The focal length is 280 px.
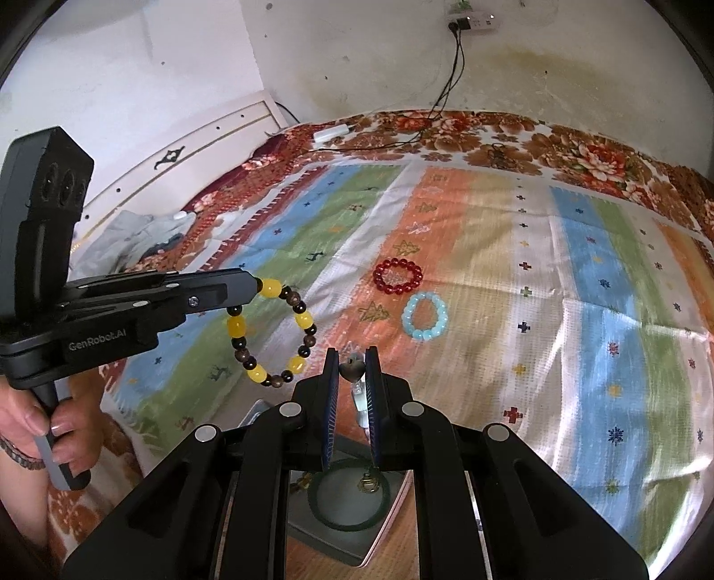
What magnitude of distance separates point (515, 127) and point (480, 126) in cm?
12.6

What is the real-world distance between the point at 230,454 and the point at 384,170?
0.71 metres

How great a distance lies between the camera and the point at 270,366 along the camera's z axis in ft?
1.02

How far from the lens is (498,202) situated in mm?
485

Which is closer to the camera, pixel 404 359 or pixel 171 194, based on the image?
pixel 404 359

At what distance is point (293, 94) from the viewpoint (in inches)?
40.49

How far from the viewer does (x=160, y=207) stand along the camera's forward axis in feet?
2.47

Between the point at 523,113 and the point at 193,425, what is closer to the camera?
the point at 193,425

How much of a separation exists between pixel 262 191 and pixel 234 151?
1.418 ft

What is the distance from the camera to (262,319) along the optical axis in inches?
14.65

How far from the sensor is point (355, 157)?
0.78m

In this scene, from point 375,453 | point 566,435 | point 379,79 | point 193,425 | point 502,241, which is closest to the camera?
point 375,453

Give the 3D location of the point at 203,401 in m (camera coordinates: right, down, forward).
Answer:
(-0.190, 0.137, 0.281)

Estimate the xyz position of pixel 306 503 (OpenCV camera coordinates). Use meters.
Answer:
(-0.046, 0.195, 0.192)

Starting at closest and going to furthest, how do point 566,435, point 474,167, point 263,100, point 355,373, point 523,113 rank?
point 355,373
point 566,435
point 474,167
point 523,113
point 263,100

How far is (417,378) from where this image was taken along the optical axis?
27.5 cm

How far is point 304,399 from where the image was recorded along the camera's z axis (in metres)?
0.09

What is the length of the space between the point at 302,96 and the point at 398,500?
1.39m

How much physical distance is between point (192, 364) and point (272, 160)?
833mm

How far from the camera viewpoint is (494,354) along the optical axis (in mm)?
273

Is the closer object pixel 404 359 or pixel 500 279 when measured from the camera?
pixel 404 359

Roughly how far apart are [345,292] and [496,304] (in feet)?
0.68

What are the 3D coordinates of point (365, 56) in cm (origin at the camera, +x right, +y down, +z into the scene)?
(3.5, -91.1, 78.4)
